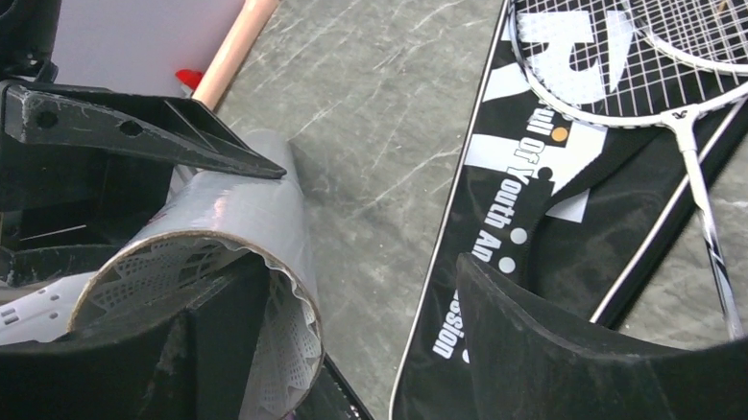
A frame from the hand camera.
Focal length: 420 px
Question: Is the target, the black white-lettered racket bag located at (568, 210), left or right of where the fingers are?
Answer: Right

Question: Distance the end effector must still advance to draw level with the black white-lettered racket bag?
Answer: 11.5 cm

